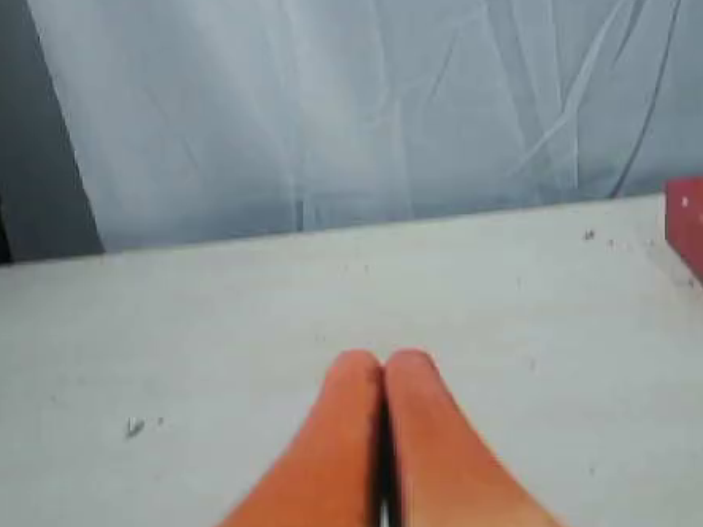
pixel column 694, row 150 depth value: 0.703 m.
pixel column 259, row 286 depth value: 0.627 m.
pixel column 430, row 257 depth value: 0.632 m.
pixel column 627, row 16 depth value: 0.646 m.
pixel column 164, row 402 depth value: 0.503 m.
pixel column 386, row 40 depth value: 0.659 m.
